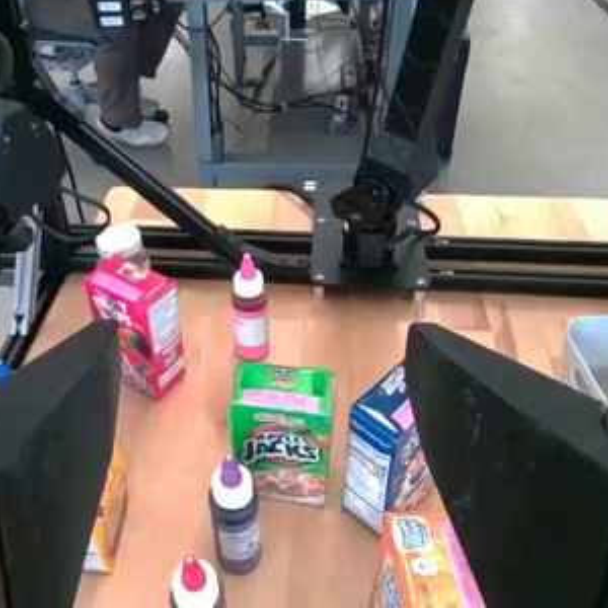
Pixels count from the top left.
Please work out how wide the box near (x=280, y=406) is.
approx. 72 millimetres
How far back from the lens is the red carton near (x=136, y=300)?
approx. 559 millimetres
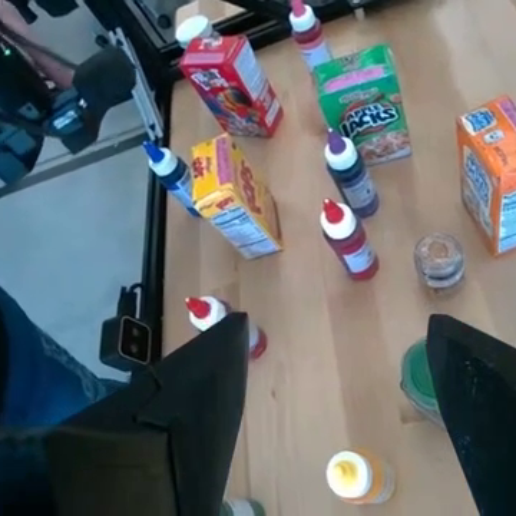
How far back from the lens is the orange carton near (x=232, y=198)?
approx. 413 millimetres
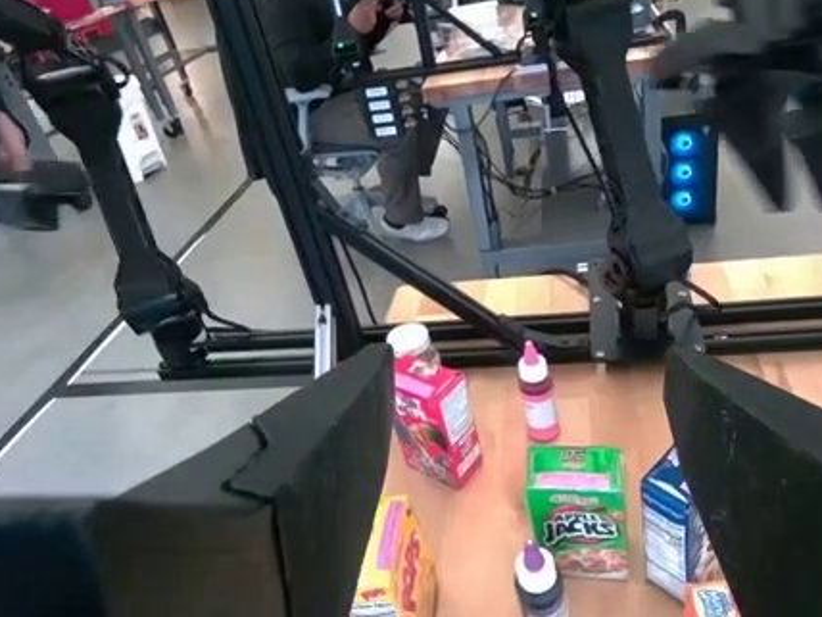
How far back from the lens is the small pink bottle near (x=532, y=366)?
approx. 607 millimetres
